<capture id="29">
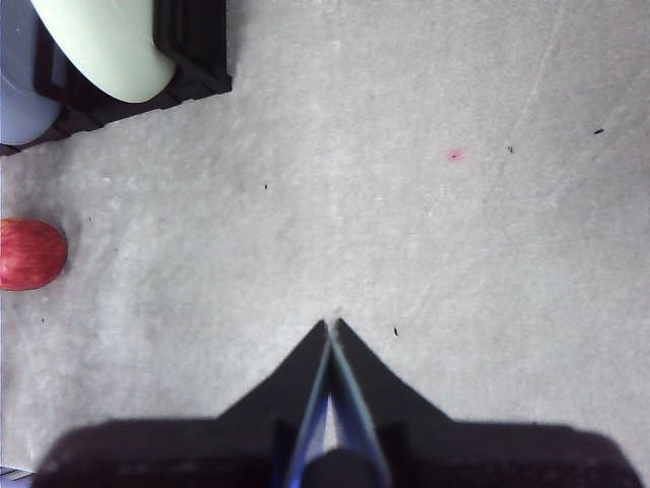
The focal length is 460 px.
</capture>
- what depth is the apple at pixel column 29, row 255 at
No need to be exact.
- 44 centimeters
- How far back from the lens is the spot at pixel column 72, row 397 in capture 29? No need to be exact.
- 46 centimeters
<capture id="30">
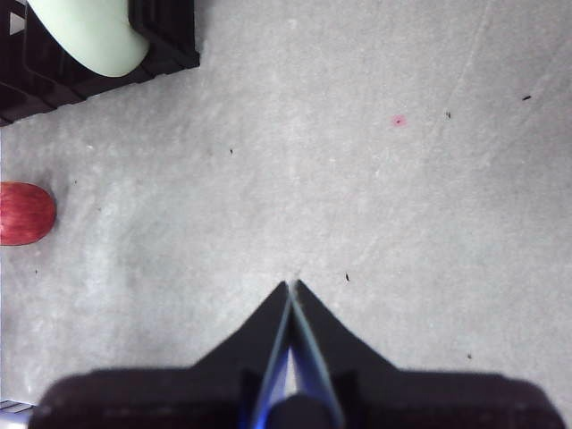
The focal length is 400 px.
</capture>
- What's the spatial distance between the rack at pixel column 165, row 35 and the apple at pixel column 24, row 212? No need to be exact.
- 25 centimeters
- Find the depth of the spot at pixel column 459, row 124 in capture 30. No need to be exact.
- 31 centimeters
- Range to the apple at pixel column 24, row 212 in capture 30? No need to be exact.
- 44 centimeters
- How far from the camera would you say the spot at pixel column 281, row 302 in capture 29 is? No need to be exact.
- 37 centimeters
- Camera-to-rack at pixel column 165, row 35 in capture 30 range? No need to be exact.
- 38 centimeters
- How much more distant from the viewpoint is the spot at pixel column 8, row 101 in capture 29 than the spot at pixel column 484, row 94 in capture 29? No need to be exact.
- 7 centimeters
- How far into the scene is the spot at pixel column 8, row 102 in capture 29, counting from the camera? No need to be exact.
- 40 centimeters
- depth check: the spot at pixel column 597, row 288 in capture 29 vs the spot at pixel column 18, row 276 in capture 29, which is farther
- the spot at pixel column 18, row 276 in capture 29
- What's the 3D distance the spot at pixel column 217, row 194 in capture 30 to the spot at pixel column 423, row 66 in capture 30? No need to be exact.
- 21 centimeters
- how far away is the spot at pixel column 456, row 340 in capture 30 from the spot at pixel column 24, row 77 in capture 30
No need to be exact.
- 52 centimeters
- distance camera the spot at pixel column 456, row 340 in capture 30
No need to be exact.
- 29 centimeters
